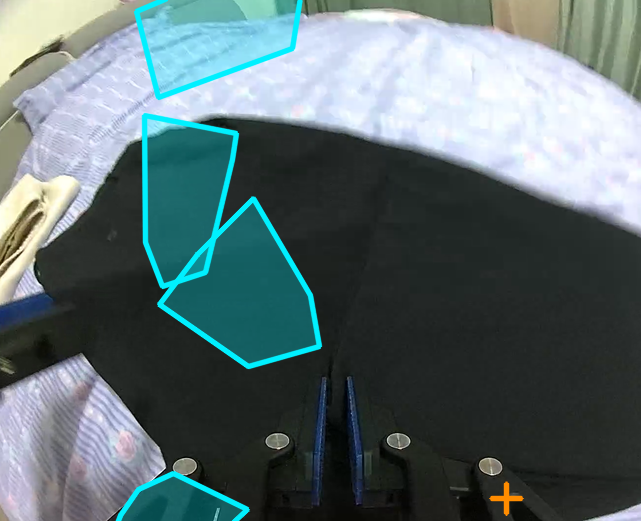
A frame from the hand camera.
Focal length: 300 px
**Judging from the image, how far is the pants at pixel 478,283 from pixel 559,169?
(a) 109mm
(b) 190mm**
b

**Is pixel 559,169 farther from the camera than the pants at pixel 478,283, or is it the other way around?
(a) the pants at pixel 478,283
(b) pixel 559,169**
b

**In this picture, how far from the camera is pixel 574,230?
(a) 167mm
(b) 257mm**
a

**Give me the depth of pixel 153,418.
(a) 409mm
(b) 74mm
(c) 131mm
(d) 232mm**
c

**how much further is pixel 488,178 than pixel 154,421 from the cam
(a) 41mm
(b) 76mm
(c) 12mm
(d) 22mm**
b

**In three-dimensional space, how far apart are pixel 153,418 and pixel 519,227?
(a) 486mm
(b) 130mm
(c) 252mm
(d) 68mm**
c

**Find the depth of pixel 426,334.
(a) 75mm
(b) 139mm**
b

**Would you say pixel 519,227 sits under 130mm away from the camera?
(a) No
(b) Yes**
a

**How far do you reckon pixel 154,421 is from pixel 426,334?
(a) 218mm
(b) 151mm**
b

